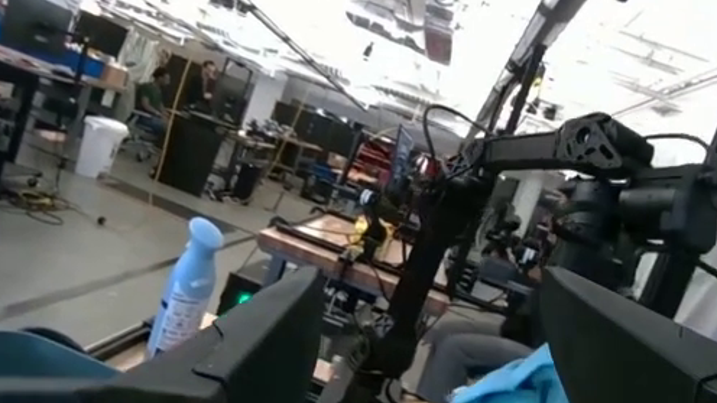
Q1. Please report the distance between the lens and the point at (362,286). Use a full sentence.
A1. The point at (362,286) has a depth from the camera of 179cm.

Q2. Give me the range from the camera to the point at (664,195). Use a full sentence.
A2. The distance between the lens and the point at (664,195) is 38cm.

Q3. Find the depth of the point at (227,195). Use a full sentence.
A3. From the lens, the point at (227,195) is about 601cm away.

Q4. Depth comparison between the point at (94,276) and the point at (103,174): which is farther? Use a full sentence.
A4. Of the pair the point at (94,276) and the point at (103,174), the one farther out is the point at (103,174).

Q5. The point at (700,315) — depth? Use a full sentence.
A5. The point at (700,315) has a depth from the camera of 287cm.

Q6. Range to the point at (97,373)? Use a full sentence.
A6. The point at (97,373) is at a depth of 49cm.

